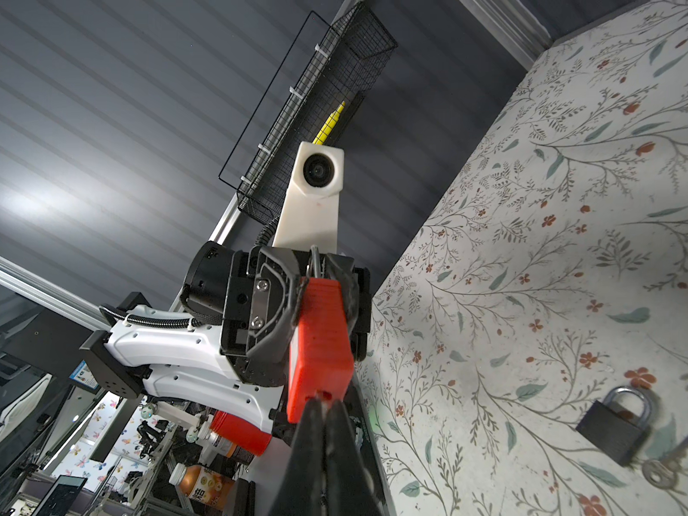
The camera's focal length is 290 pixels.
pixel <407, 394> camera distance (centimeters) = 43.6
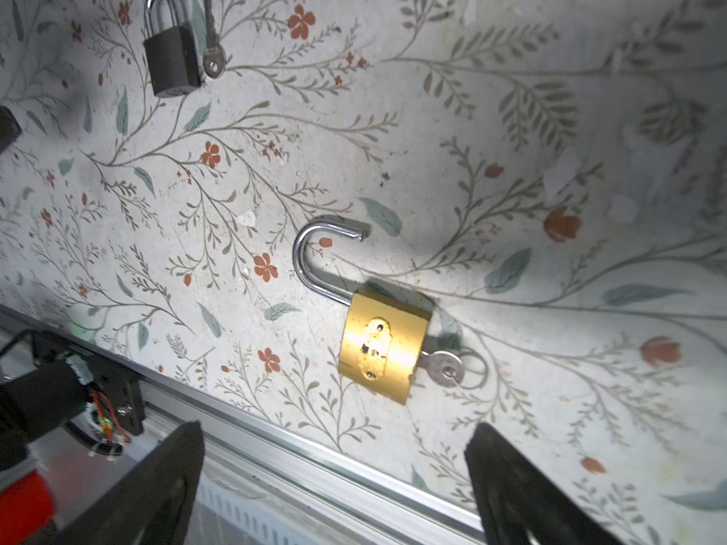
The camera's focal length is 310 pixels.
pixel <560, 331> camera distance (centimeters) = 13.8
